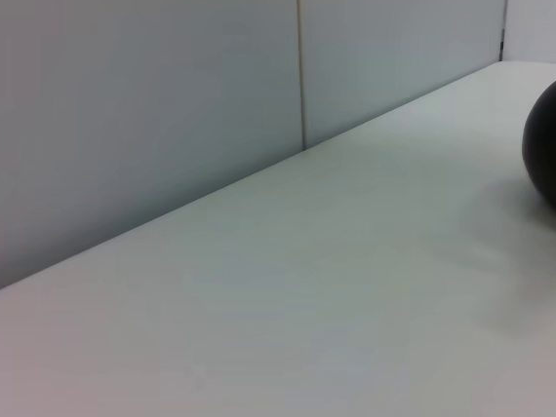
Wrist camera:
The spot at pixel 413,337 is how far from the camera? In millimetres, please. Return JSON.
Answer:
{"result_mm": 285}
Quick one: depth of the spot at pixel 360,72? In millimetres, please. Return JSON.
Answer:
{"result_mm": 577}
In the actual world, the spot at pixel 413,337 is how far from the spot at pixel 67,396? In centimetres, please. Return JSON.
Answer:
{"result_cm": 16.0}
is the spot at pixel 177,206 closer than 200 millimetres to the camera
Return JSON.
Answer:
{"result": false}
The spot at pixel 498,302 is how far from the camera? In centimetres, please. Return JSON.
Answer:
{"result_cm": 30.7}
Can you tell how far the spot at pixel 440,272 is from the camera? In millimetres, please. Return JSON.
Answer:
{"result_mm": 336}
